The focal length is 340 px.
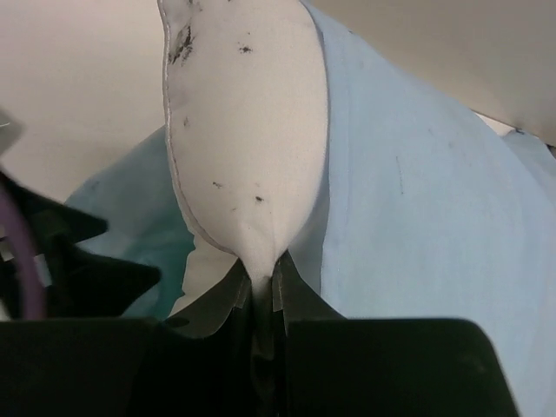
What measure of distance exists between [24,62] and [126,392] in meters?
0.557

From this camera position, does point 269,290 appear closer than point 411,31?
Yes

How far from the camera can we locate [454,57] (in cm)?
48.8

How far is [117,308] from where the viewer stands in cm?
24.6

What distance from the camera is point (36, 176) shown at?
416 mm

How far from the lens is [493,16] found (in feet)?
1.355

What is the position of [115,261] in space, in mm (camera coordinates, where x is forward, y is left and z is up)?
(241, 116, -35)

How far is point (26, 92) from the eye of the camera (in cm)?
43.2

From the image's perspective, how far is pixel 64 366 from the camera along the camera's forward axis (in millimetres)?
31

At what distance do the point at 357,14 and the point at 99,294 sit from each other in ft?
1.496

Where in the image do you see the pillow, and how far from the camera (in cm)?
(248,130), 12.7 cm

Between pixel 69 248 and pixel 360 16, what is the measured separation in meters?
0.450

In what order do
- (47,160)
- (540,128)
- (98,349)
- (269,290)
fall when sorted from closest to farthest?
(98,349), (269,290), (47,160), (540,128)

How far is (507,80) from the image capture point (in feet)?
1.653

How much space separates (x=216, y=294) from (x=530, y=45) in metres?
0.539

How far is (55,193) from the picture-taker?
16.42 inches

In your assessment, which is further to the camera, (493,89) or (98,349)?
(493,89)

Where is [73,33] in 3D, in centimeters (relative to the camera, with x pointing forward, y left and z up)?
(46.1, 28.0, 24.1)
